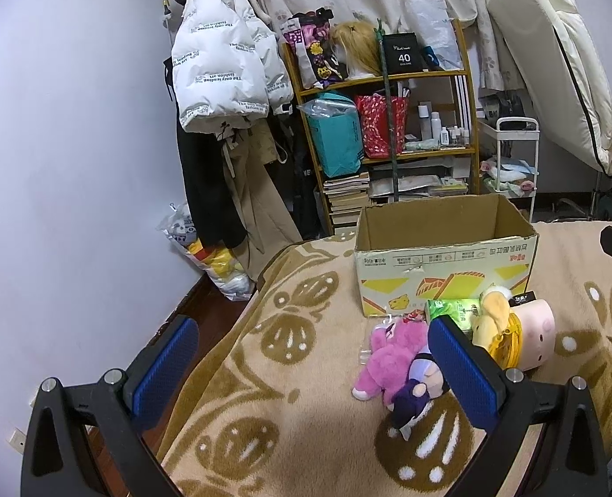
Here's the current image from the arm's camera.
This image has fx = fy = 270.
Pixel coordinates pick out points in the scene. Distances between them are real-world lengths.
(1) Give me the direct distance from the point at (382, 443) to the point at (271, 238).
Solution: Best guess: 1012 mm.
(2) Give the depth of the point at (335, 11) relative to the camera.
Solution: That's 842 mm.
(3) Which is closest to the camera between the point at (469, 125) and the point at (309, 280)?
Solution: the point at (309, 280)
(4) Depth reading at the point at (352, 252)?
Solution: 540 mm from the camera.
(5) At what distance from the camera does the point at (382, 443) appear?
Solution: The camera is 219 mm from the point at (382, 443).
(6) how far away is the point at (271, 238) from the camera in this shot
Solution: 1174 mm or so.
(7) For the log: distance between the point at (511, 71) and the point at (469, 125)?
Solution: ~398 mm
